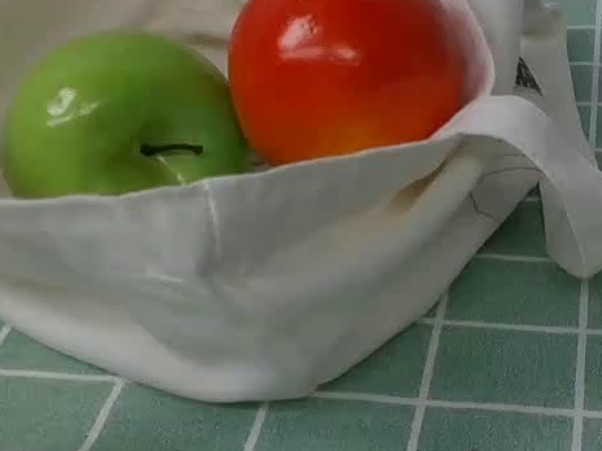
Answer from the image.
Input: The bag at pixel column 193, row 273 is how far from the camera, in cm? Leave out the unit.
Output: 30
